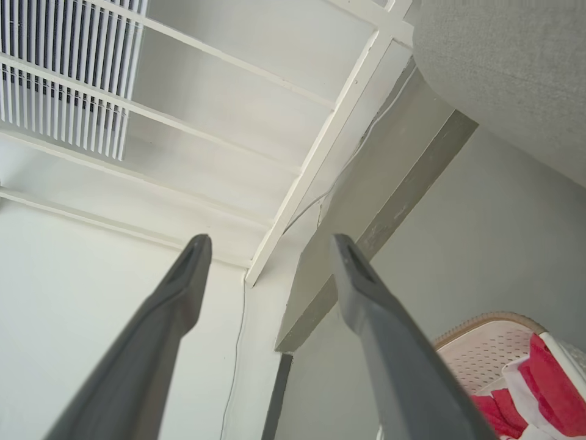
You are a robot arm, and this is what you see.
The point at (395, 135) and the point at (528, 239): which is further from the camera?
the point at (395, 135)

Is it the case that the point at (535, 16) is closer to the camera than the point at (255, 327)? Write 1 for yes and 0 for no.
1

Need depth of the point at (554, 68) from the camera.
20.1 cm

Okay, the point at (405, 351) versus the point at (319, 164): which one's closer to the camera?
the point at (405, 351)

Any idea how far the point at (405, 351) is from the point at (554, 68)?
23.3 cm

Measure the point at (535, 16) to the point at (395, 135), straight line.
60.9 cm

